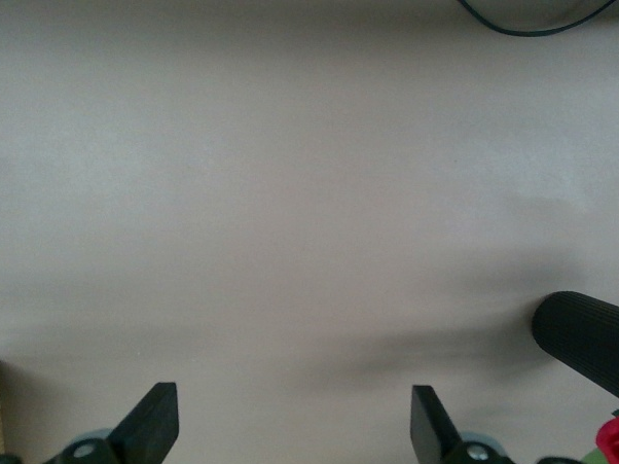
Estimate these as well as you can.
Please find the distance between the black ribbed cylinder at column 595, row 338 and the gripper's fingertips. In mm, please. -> about 409 millimeters
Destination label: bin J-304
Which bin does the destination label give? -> The label gives bin J-304.
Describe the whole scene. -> Most of the view is a smooth, pale grey surface with soft shadows, and two dark gripper fingers reach in from the bottom. A black ribbed cylinder enters from the right, with bits of red and green near the bottom right corner. A thin dark cable curves across the top right.
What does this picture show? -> A robot gripper's two dark fingers are over a plain pale surface, with a few objects partly in view at the edges.
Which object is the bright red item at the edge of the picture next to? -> The black ribbed cylinder
